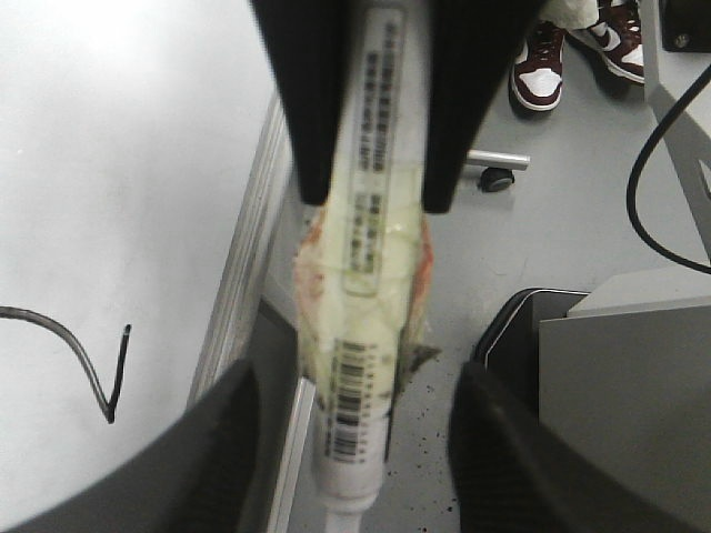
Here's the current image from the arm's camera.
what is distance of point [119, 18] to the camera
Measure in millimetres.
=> 215 millimetres
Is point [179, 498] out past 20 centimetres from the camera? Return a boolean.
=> False
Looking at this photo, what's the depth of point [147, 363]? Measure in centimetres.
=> 21 centimetres
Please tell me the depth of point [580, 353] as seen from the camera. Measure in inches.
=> 29 inches
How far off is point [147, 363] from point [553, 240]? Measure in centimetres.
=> 106 centimetres
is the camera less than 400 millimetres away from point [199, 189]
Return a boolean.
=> True
